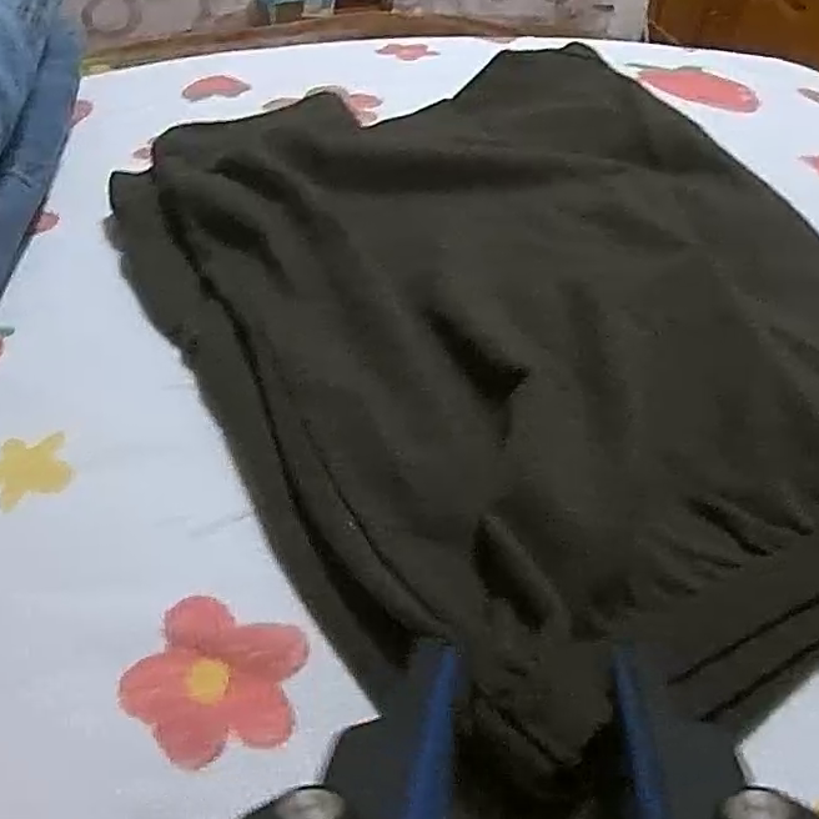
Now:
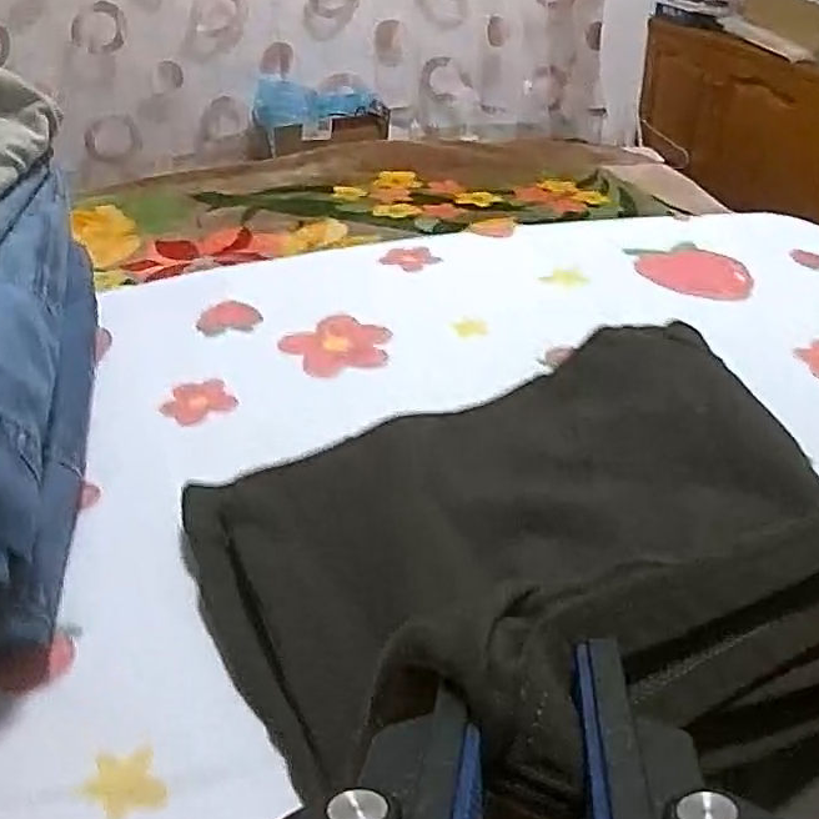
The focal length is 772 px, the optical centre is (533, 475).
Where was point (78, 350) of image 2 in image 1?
[54, 98]
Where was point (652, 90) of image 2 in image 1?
out of view
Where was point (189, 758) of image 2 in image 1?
[104, 440]
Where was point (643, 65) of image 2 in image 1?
out of view
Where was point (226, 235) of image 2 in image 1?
hidden
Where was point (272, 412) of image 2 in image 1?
hidden
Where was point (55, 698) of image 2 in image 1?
out of view
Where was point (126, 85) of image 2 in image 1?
out of view
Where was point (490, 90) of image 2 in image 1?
out of view
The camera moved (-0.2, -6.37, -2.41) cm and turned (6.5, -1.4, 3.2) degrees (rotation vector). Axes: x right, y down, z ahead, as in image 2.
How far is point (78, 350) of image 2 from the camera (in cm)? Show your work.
Match in image 1: (54, 98)
Lens distortion: too large to triangulate
Estimated depth ≈ 28.9 cm
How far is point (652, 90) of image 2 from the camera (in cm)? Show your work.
Match in image 1: out of view, so can't triangulate
Estimated depth ≈ 210.1 cm
